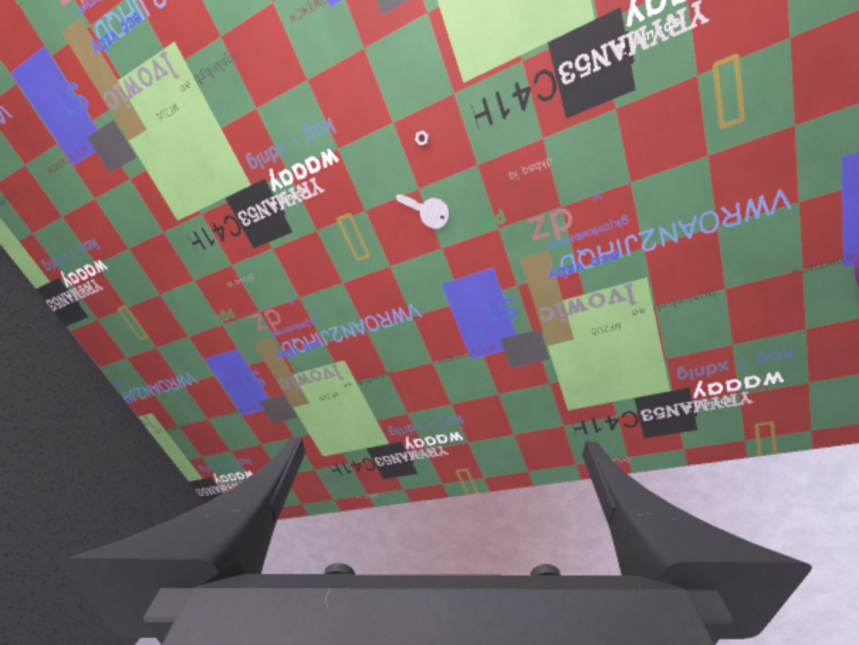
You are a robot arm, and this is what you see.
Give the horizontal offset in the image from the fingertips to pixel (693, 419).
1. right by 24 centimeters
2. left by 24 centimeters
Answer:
1
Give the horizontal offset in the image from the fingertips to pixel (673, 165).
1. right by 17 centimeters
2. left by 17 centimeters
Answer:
1
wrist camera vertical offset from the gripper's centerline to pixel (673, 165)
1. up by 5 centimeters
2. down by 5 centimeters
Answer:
1
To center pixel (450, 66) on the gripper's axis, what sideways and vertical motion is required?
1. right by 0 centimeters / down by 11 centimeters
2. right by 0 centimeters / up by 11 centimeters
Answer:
2
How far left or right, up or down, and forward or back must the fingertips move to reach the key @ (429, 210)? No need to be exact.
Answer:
Left by 2 centimeters / up by 0 centimeters / forward by 28 centimeters.
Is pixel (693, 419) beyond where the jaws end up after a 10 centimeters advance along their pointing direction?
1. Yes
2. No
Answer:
1
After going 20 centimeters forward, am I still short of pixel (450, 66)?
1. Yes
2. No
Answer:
1
